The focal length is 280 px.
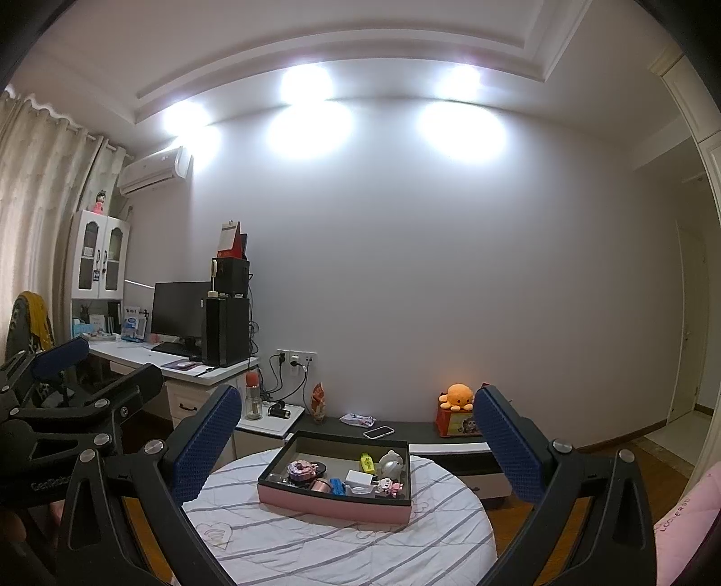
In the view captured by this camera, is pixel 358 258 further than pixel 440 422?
Yes

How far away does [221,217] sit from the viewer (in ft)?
5.373

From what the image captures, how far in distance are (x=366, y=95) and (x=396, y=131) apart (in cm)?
39.3

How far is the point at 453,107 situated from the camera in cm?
145.7

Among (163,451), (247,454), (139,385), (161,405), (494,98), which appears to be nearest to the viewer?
(163,451)

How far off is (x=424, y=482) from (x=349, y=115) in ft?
6.480

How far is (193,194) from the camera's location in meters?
1.676

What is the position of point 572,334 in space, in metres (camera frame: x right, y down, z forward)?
(1.398, 0.166, 1.383)

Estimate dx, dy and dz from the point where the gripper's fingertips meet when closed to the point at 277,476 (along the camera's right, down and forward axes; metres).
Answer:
(-0.160, 0.306, 0.348)

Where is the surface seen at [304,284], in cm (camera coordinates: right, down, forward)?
(-29.0, -13.8, 156.7)

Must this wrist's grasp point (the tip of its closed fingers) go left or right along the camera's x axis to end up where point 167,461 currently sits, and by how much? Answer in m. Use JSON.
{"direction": "left", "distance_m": 0.060}

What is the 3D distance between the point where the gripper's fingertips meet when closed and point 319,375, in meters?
1.488

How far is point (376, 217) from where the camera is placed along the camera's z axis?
59.82 inches

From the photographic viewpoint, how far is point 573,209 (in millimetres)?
1370

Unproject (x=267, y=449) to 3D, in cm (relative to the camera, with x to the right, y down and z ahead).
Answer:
(-43.4, 69.9, 120.9)

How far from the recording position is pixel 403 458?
56.7 centimetres

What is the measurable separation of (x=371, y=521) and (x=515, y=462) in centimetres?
42.6

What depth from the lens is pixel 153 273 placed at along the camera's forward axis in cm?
171.9

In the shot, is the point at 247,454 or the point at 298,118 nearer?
the point at 247,454

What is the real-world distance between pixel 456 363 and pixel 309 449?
3.618 ft

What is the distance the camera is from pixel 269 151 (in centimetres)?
160.0

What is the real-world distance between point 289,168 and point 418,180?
2.671 ft

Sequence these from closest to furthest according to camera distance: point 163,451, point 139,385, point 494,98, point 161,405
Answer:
point 163,451 → point 139,385 → point 494,98 → point 161,405

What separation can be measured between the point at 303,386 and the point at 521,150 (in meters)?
2.097

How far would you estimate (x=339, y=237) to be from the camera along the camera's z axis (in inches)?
60.76

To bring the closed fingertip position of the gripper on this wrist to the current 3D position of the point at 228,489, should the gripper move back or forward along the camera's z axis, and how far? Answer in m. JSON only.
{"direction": "forward", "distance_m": 0.288}

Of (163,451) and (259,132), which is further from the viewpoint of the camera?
(259,132)
